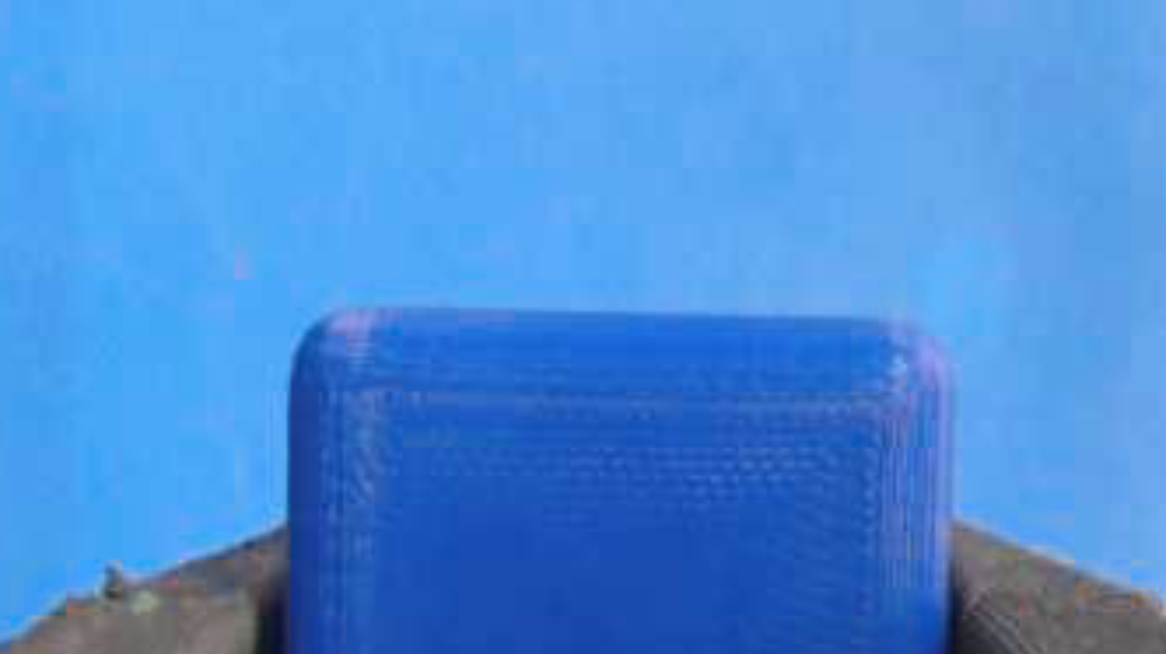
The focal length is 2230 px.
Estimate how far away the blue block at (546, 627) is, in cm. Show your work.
Physical span: about 3.9 cm
Edges: (288, 622), (942, 637)
Span in pixels = sqrt((942 - 288)^2 + (637 - 622)^2) = 654 px
Distance = focal length * physical span / span in pixels = 2230 * 3.9 / 654 = 13.3 cm
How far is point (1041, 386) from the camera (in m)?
0.272
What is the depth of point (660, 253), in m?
0.270
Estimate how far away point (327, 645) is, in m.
0.133
